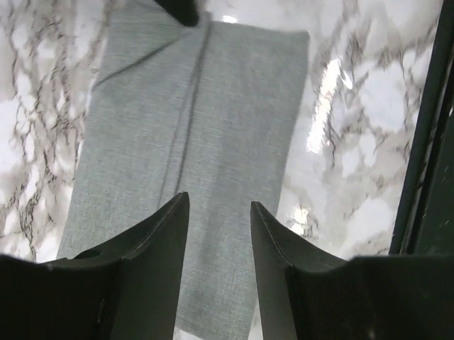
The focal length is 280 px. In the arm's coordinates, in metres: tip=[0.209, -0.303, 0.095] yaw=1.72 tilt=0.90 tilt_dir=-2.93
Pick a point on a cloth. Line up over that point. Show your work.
Cloth: pixel (194, 106)
Spot straight below the gripper: (229, 197)
Gap right in the picture ~ -0.029 m
Gap up in the picture ~ 0.076 m
Picture right, in the arm's axes = (cos(yaw), sin(yaw)) = (cos(1.72), sin(1.72)) = (-0.149, 0.989)
Picture up, in the arm's axes = (-sin(yaw), cos(yaw)) = (-0.989, -0.149)
Move = gap right * picture right + gap up * picture up = -0.029 * (-0.149, 0.989) + 0.076 * (-0.989, -0.149) = (-0.071, -0.040) m
Target = tip + move = (0.209, -0.303) + (-0.071, -0.040) = (0.138, -0.343) m
Distance to move = sqrt((-0.071)**2 + (-0.040)**2) = 0.081 m
Lined up already (within 0.02 m)? 0.081 >= 0.02, so no
